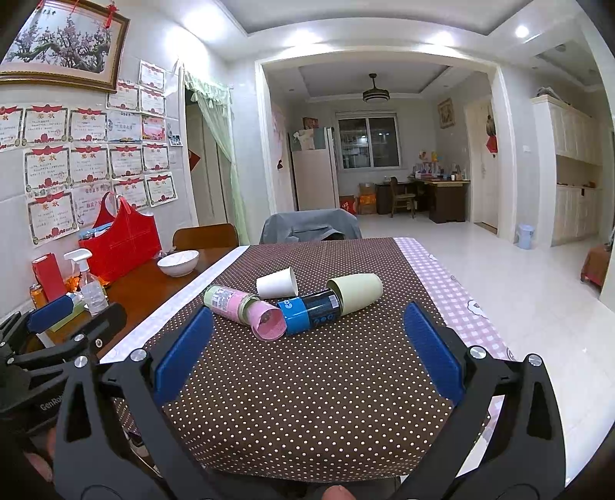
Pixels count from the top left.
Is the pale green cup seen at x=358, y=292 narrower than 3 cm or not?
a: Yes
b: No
b: No

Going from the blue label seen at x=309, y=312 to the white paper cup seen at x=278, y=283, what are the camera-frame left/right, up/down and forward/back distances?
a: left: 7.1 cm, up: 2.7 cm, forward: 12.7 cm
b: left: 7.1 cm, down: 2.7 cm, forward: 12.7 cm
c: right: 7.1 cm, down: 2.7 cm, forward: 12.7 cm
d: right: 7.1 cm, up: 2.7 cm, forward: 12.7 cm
a: left: 7.1 cm, up: 2.7 cm, forward: 12.7 cm

